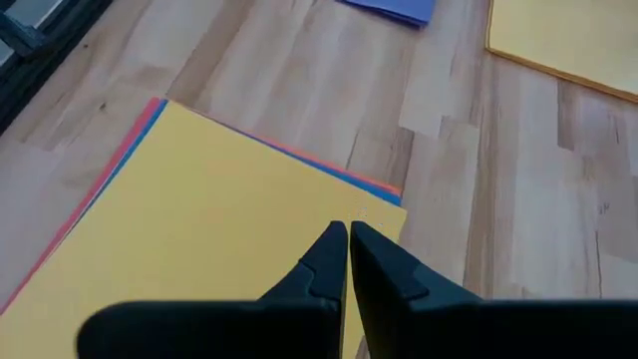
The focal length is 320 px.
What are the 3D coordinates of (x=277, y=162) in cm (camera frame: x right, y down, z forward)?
(-4.0, -1.9, 29.1)

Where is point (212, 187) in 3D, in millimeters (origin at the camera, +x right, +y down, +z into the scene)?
(-92, 4, 273)

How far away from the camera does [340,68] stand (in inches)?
13.52

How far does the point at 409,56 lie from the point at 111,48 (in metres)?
0.31

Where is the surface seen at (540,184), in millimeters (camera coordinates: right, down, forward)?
(224, 2, 328)

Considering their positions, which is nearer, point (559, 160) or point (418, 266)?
point (418, 266)

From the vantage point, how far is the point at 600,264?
0.996ft

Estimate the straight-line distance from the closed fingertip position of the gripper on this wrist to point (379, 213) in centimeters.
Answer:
18.3

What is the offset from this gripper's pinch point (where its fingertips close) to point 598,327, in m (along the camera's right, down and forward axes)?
(0.021, -0.003, -0.074)

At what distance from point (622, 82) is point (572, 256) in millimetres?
257

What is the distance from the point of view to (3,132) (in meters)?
0.26

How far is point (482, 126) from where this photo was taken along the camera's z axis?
345 mm

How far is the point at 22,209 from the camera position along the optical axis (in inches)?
9.58

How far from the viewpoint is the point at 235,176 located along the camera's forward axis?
28.0cm

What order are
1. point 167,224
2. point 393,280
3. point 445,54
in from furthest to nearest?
point 445,54
point 167,224
point 393,280

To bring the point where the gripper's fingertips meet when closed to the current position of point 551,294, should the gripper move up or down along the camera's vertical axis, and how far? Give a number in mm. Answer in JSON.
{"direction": "down", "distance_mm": 81}

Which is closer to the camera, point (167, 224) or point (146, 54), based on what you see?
point (167, 224)

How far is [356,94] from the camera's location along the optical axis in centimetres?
33.4

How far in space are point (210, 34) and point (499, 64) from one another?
0.33 metres

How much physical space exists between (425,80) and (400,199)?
148mm

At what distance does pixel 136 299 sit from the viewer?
233mm

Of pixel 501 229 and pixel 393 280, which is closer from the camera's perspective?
pixel 393 280

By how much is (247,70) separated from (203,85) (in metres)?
0.05

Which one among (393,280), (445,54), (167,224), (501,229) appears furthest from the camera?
(445,54)

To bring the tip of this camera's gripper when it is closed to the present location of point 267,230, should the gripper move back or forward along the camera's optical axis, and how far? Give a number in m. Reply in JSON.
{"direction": "forward", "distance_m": 0.158}

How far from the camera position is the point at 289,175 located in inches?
11.36
